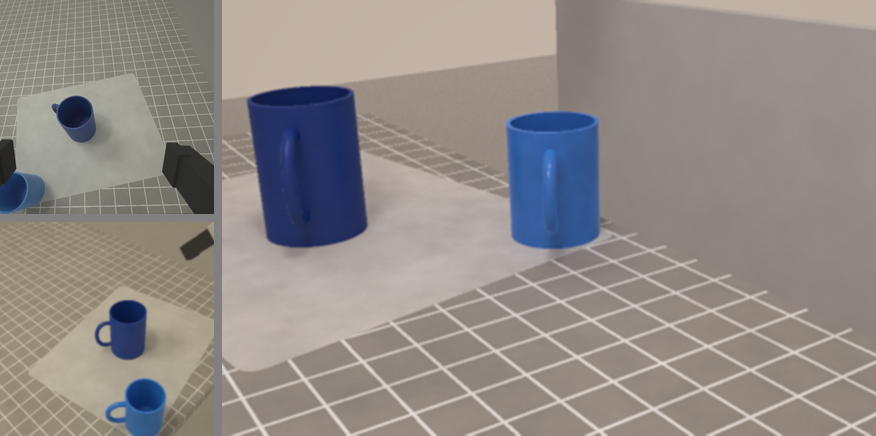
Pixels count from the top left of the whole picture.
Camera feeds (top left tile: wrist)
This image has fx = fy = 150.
In the left-right direction, how far is the mug at (x=76, y=117) from the fingers in cm? Roughly is fine. Answer: left: 4cm
